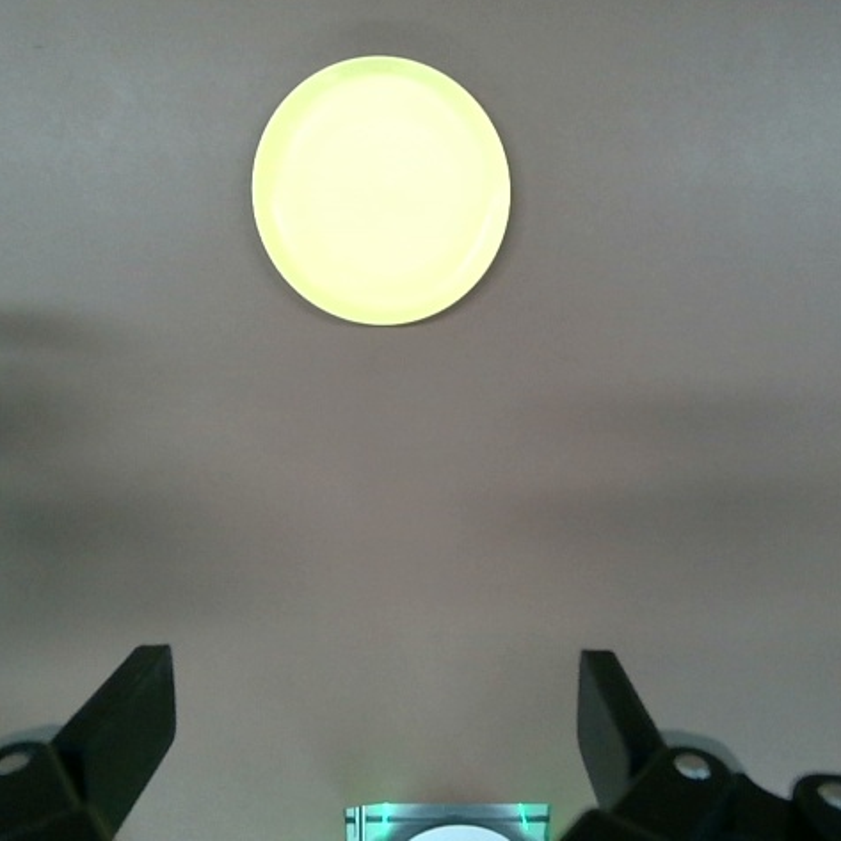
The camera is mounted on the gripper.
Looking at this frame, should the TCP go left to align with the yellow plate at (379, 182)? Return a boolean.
true
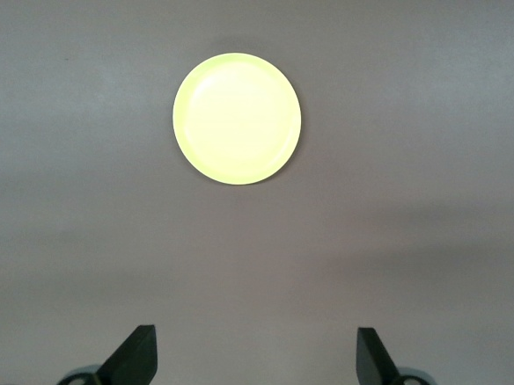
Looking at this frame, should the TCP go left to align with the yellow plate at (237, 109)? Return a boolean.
true
